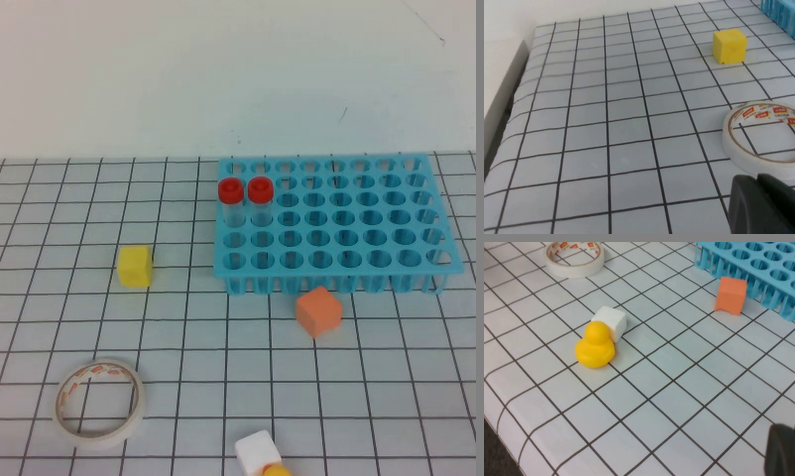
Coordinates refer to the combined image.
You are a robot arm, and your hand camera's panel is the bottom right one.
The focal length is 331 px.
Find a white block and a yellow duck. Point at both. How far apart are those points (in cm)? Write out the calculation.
White block: at (609, 321), depth ≈ 41.2 cm
Yellow duck: at (594, 346), depth ≈ 38.7 cm
Offset in the image plane ≈ 3.5 cm
Depth offset = 41.2 − 38.7 = 2.5 cm
Straight-line distance = √(offset in the image plane² + depth offset²) = √(3.5² + 2.5²) = 4.3 cm
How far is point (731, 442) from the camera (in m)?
0.34
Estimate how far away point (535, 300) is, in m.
0.48
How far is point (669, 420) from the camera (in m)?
0.35
